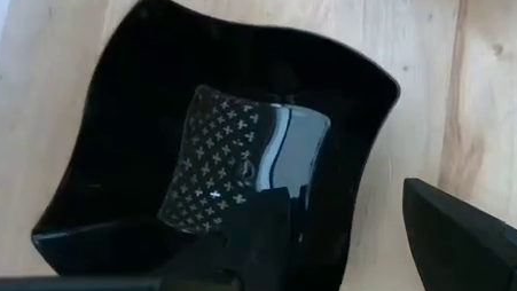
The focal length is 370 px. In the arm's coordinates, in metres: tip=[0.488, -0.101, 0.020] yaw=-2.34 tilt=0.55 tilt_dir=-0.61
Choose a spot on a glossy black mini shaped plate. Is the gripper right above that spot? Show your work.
Glossy black mini shaped plate: pixel (175, 49)
Spot straight below the gripper: (342, 191)
Error right in the picture: about -0.055 m
Error up in the picture: about 0.048 m
Picture right, in the arm's axes = (cos(yaw), sin(yaw)) = (cos(-2.34), sin(-2.34)) = (-0.696, -0.718)
Picture up, in the arm's axes = (-sin(yaw), cos(yaw)) = (0.718, -0.696)
Move = error right * picture right + error up * picture up = -0.055 * (-0.696, -0.718) + 0.048 * (0.718, -0.696) = (0.073, 0.006) m
New position = tip + move = (0.488, -0.101) + (0.073, 0.006) = (0.561, -0.095) m
Length of the move = sqrt(0.073^2 + 0.006^2) = 0.073 m
Lined up (within 0.02 m)? 0.073 >= 0.02, so no
